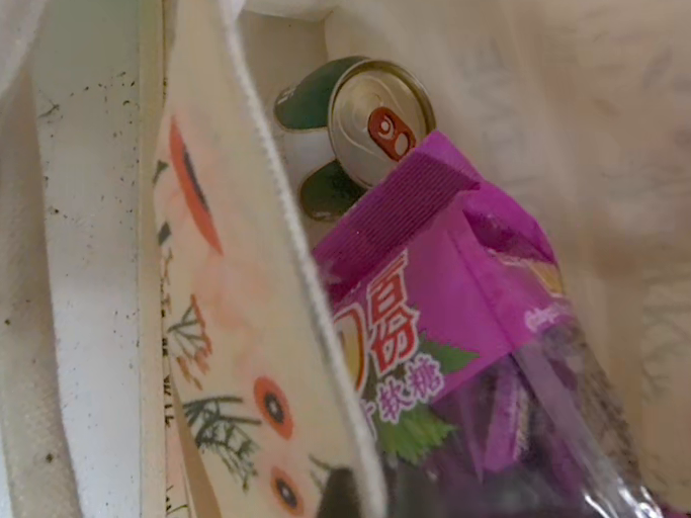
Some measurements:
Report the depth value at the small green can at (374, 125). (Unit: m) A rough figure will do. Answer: 0.27 m
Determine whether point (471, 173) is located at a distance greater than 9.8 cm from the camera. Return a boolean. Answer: true
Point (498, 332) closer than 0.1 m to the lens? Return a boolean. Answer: false
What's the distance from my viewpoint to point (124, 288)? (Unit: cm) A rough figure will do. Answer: 34 cm
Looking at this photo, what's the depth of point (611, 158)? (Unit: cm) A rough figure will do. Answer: 27 cm
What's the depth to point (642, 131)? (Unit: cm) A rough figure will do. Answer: 25 cm
